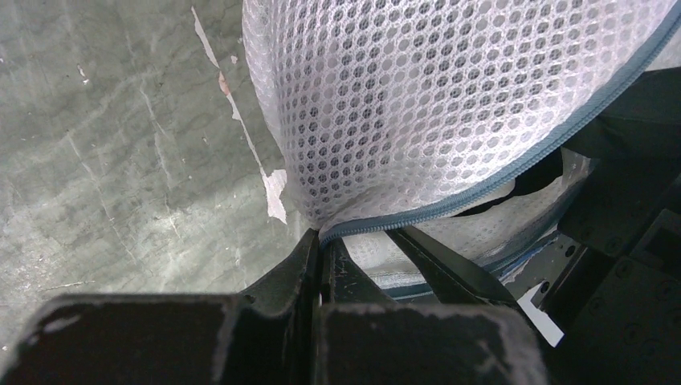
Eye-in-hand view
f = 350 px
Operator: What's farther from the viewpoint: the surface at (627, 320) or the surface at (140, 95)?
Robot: surface at (140, 95)
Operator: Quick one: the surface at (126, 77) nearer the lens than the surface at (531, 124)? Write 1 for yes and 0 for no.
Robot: 0
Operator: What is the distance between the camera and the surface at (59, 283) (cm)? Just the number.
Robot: 15.7
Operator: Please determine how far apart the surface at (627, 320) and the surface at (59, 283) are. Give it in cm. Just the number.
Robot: 22.3
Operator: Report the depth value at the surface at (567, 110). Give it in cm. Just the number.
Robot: 9.3
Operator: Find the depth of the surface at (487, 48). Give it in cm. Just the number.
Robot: 9.6
